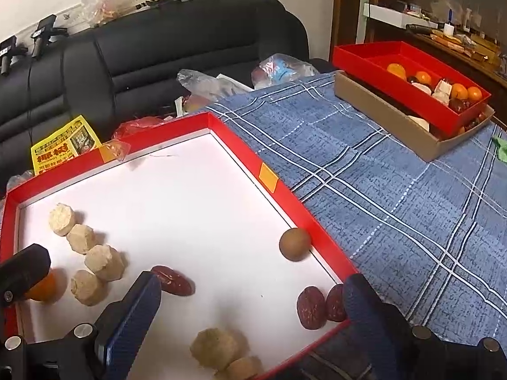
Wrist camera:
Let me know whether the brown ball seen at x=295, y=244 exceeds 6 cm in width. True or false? false
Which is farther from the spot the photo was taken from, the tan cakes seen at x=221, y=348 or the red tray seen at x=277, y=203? the red tray
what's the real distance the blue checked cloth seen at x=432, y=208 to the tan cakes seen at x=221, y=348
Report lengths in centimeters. roughly 24.4 cm
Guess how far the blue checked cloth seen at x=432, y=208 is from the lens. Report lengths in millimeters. roughly 239 mm
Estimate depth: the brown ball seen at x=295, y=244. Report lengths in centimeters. roughly 19.6 cm
